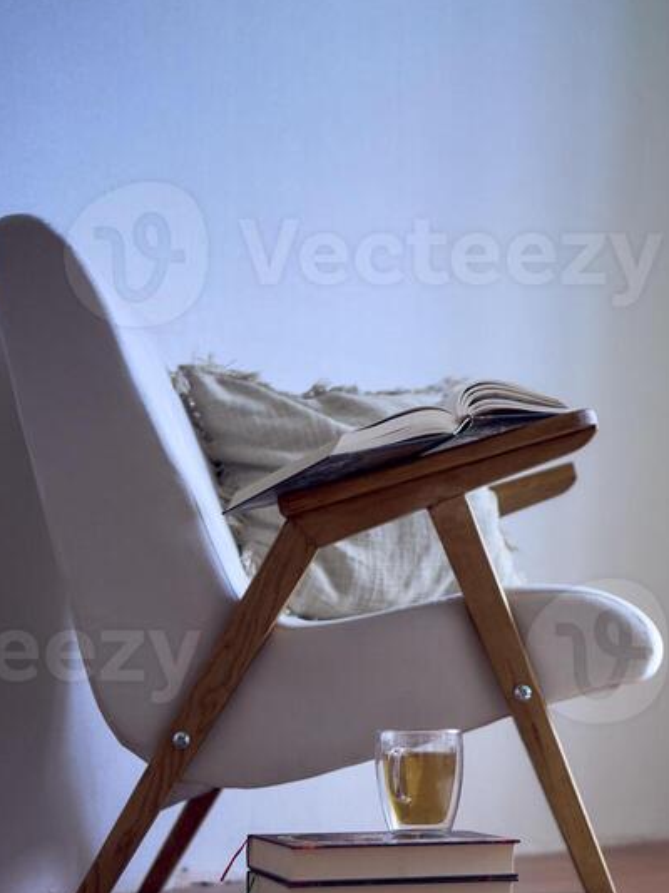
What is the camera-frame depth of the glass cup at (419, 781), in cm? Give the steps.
Edges: (419, 730), (419, 832)
Actual size across the view ≈ 11.0 cm
Apparent size = 832 − 730 = 102 px
Focal length ≈ 1660 px
Depth = focal length × actual size / apparent size = 1660 × 11.0 / 102 = 179.0 cm
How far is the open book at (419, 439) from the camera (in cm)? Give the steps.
Edges: (227, 503), (558, 401)
Actual size across the view ≈ 39.4 cm
Apparent size = √((558 − 227)² + (503 − 401)²) = 346 px
Depth = focal length × actual size / apparent size = 1660 × 39.4 / 346 = 189.0 cm
